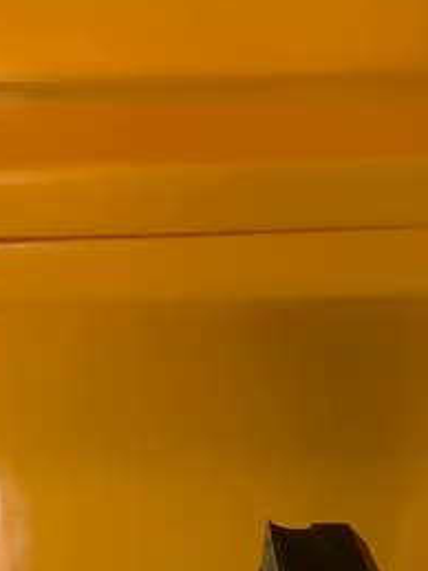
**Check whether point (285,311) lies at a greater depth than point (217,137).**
yes

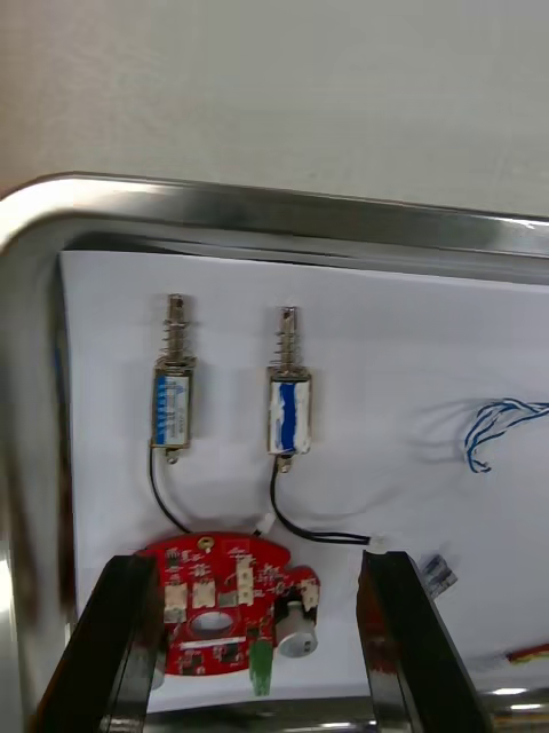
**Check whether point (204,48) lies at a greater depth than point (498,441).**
no

